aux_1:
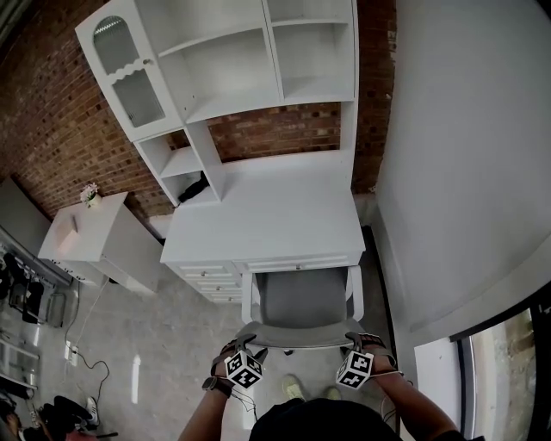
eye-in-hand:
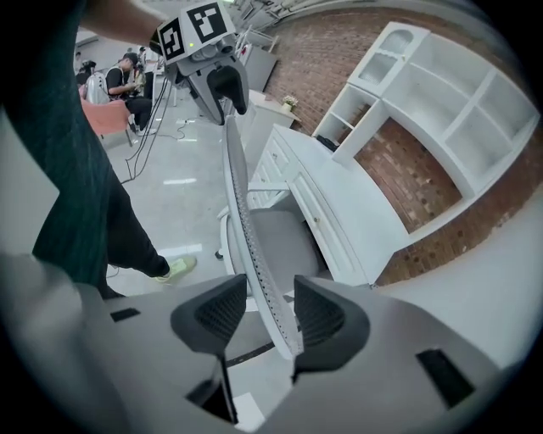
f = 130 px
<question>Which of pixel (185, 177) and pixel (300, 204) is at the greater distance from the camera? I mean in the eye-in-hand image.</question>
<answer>Pixel (185, 177).</answer>
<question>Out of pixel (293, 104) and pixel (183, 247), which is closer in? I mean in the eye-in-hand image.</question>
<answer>Pixel (183, 247).</answer>
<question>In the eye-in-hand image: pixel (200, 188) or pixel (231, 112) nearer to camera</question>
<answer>Pixel (200, 188).</answer>
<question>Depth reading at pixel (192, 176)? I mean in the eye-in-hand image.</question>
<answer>116.5 cm.</answer>
